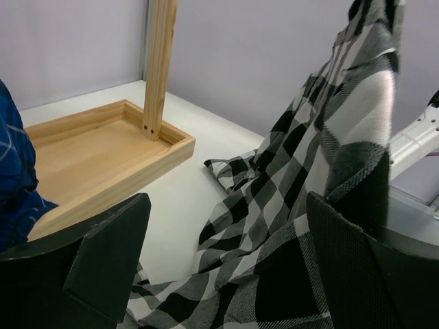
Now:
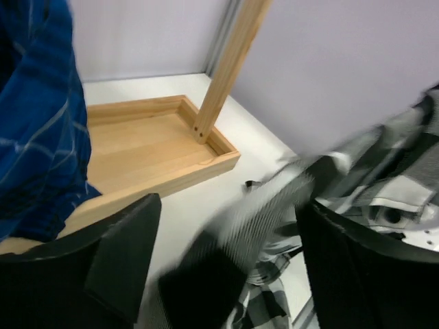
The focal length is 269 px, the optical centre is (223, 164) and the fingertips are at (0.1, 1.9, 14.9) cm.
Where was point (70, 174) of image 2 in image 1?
[16, 174]
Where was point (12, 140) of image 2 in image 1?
out of view
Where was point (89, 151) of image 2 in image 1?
[33, 152]
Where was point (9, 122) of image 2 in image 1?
out of view
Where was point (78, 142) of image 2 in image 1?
[17, 141]
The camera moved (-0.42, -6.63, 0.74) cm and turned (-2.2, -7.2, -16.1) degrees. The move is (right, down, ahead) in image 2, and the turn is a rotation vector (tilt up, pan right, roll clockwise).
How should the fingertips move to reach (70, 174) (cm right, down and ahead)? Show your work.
Same point in image 1: (16, 174)
Lens distortion: small
With the camera's turn undone = (16, 174) rotated by (2.2, 7.2, 16.1) degrees = (71, 115)
Disparity in y = 115 - 174 = -59 px
Pixels from centre = 115 - 164 = -49 px
Depth = (focal length * move down - pixels from centre * move ahead) / disparity = (269 * (-6.63) - (-49) * 0.74) / (-59) = (-1783.47 - (-36.26)) / (-59) = -1747.21 / (-59) = 29.6 cm
Right of the camera = (x - centre x) * depth / focal length = (70 - 223) * 29.6 / 269 = -16.8 cm
Down from the camera = (y - centre y) * depth / focal length = (174 - 164) * 29.6 / 269 = 1.1 cm
From the fingertips = (right, down, depth) - fingertips = (-16.8, 1.1, 29.6) - (0.1, 1.9, 14.9) = (-16.9, -0.8, 14.7) cm
Between the fingers? no
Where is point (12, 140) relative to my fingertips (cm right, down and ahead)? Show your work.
Same point in image 1: out of view, so can't triangulate
Depth by eye: about 16.1 cm
Right of the camera: about -12.8 cm
Down from the camera: about -1.5 cm
From the fingertips = (right, down, depth) - fingertips = (-12.8, -1.5, 16.1) - (0.1, 1.9, 14.9) = (-12.9, -3.4, 1.2) cm
Between the fingers? no
